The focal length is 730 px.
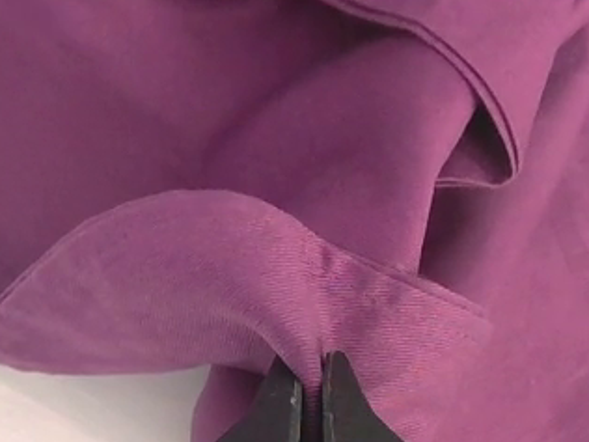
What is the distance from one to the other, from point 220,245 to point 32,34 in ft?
0.45

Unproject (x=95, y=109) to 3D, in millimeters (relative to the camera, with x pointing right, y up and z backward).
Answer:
(-64, 36, -239)

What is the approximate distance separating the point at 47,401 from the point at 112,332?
3.81 inches

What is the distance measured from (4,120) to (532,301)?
20.2 centimetres

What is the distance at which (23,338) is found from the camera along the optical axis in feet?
0.65

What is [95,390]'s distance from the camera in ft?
0.83

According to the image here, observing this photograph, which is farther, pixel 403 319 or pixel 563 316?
pixel 563 316

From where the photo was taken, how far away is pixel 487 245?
259 millimetres

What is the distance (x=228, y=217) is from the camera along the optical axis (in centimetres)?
13.6

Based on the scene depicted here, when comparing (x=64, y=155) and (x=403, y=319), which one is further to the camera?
(x=64, y=155)

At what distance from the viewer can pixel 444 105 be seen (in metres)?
0.20

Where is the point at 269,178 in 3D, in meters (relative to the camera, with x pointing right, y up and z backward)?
(-0.007, 0.012, -0.212)

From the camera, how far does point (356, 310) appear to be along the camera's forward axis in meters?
0.14

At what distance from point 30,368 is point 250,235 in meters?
0.12

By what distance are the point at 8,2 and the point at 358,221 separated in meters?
0.14

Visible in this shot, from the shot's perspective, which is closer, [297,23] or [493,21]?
[493,21]

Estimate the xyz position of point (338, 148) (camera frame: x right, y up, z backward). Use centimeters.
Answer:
(1.2, 1.9, -19.7)

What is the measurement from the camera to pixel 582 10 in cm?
25.2

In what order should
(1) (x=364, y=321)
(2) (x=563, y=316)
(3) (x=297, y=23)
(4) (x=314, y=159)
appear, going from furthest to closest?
(2) (x=563, y=316)
(3) (x=297, y=23)
(4) (x=314, y=159)
(1) (x=364, y=321)

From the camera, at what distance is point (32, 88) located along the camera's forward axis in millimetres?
235

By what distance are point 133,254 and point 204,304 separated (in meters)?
0.02

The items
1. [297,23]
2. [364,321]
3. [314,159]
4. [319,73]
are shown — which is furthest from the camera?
[297,23]

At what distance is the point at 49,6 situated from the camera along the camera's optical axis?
23.7 centimetres
